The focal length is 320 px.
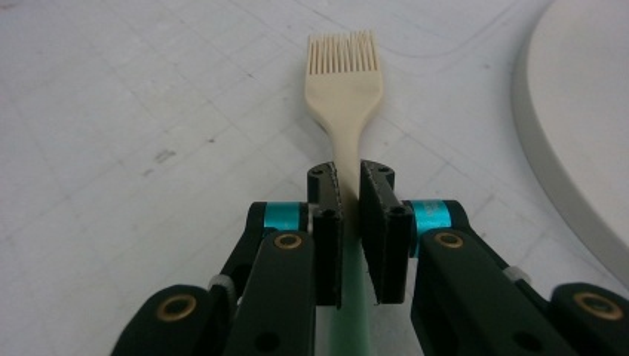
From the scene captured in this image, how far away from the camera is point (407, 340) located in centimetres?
9.4

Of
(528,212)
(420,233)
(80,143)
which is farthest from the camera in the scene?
(80,143)

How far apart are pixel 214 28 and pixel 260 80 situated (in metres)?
0.052

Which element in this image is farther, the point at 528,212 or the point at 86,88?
the point at 86,88

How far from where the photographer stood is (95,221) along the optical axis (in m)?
0.123

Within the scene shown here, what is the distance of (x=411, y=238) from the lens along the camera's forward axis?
7.0 centimetres

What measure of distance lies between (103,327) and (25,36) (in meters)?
0.188

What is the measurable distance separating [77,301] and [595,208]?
0.169 meters

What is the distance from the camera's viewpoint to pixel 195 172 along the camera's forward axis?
13.1cm

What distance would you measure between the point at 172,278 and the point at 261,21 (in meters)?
0.139

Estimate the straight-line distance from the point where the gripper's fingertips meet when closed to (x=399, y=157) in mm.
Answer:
31

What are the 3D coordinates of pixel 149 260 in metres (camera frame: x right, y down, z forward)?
(-0.058, 0.029, 0.114)

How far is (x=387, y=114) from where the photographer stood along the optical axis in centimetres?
13.5

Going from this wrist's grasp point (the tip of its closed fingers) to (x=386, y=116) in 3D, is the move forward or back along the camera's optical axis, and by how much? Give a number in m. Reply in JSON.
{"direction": "forward", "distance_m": 0.023}

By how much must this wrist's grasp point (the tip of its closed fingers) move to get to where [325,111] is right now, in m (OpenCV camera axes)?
(-0.004, -0.032, 0.012)

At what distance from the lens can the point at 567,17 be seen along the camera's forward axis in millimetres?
140

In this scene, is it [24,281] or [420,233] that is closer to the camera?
[420,233]

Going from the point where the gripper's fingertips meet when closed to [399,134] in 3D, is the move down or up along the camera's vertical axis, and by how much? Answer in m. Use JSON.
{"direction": "up", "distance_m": 0.024}

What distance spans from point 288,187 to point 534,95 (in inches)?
3.91

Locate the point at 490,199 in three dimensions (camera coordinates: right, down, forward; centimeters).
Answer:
(6.2, 0.8, 11.4)

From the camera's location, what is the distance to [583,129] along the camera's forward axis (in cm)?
11.1

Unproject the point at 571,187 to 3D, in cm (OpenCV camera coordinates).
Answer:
(8.3, 0.3, 10.3)

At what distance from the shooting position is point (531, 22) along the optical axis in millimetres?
157

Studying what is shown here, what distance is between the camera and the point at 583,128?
0.366ft

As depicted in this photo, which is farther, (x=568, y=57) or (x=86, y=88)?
(x=86, y=88)

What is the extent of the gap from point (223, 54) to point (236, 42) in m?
0.011

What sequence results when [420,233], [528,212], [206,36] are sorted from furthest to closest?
[206,36] → [528,212] → [420,233]
